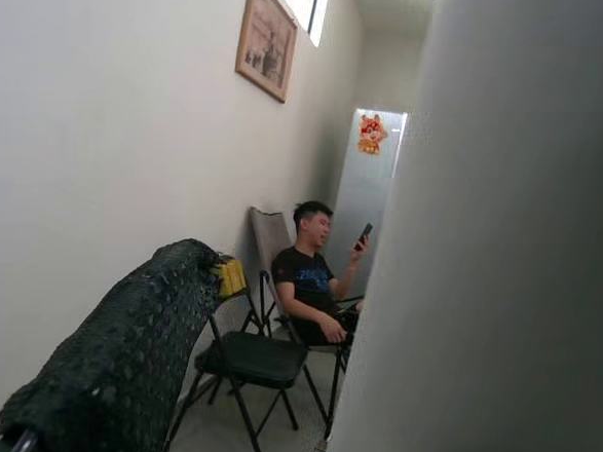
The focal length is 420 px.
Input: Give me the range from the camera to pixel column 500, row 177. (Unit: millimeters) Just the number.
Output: 170
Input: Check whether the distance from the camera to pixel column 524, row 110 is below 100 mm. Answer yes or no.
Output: no
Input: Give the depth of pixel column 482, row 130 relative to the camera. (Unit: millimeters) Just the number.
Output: 174
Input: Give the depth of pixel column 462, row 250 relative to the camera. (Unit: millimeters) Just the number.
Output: 180
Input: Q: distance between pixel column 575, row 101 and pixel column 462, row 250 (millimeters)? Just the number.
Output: 71
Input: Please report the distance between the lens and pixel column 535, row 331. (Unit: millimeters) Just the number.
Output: 171
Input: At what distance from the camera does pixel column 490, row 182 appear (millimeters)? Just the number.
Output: 173
